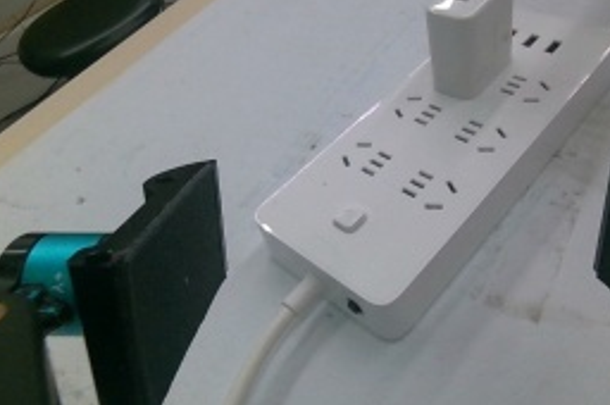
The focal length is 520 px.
How wide is the power strip at (377, 222) from the gripper's point of view? No need to be exact.
3in.
What's the range from the camera to the power strip at (377, 222)? No need to be exact.
9in.
